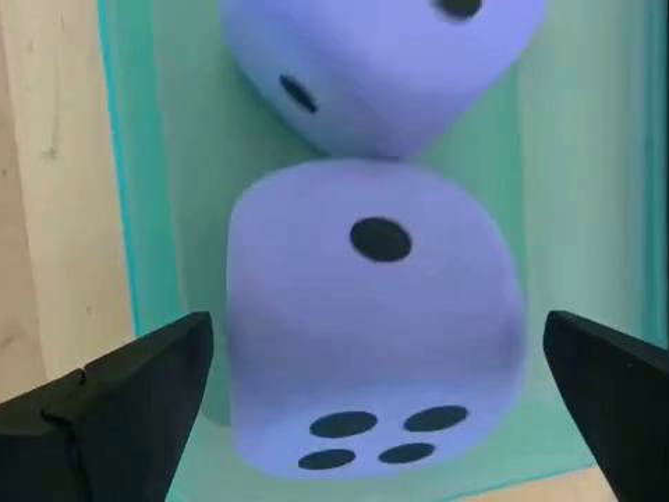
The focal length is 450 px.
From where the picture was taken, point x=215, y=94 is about 185 mm away.
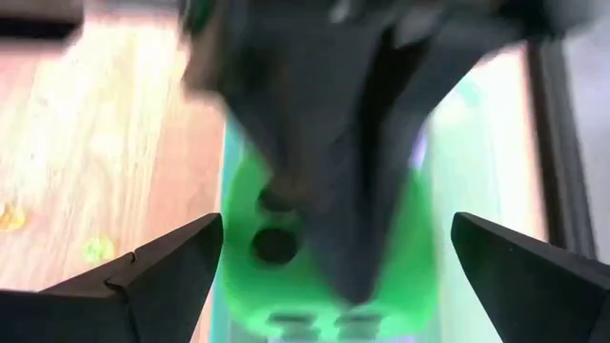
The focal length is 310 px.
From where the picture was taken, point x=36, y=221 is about 206 mm away.
